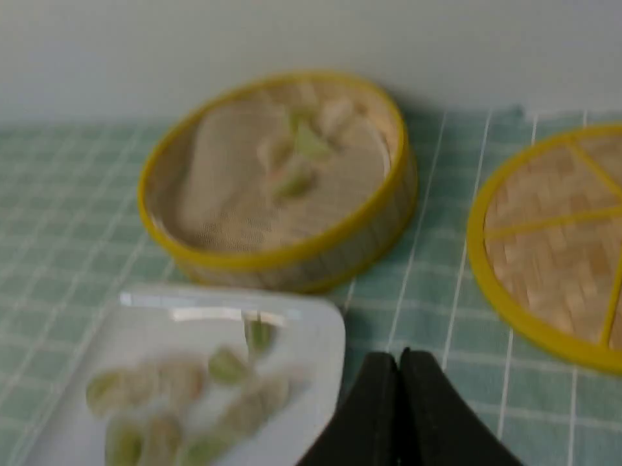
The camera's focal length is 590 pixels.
Prompt: With the plate at (168, 319) as the fixed target, is the basket at (335, 240) moved down or up in the image?
Response: Down

Prompt: Using the plate at (168, 319) as the anchor, say whether the basket at (335, 240) is right or left of it in the image.
Response: Right

Prompt: Would the basket at (335, 240) be narrow enough for fingers opened to 100 mm?
Response: No

